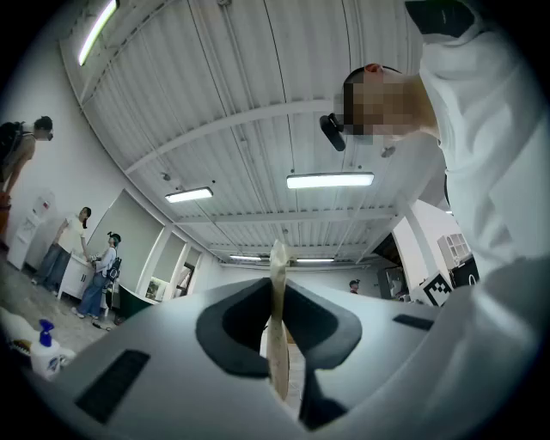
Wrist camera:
**Tell me how far into the scene the spot at column 357, row 212 sits, measured from the camera. Use m. Leave out the unit.**
2.2

**Give me the range from the camera to the spot at column 342, row 228. Use m. Leave out the unit.**
3.0

**distance from camera to the spot at column 285, row 234 (m)? Leave out the unit.**
3.4

**Tell me if the spot at column 276, row 216 is beyond 1 m from the camera. Write 1 for yes and 0 for no.**
1

**Would the spot at column 184, row 262 be farther from the viewpoint than the spot at column 201, row 157? Write 1 for yes and 0 for no.**
1

**Give me the range from the camera to the spot at column 304, row 155. Use m. Leave out the unit.**
1.6

**I'm wondering how far the spot at column 201, row 157 is from the spot at column 276, row 216. Use m. Leave out the unit.**
1.7

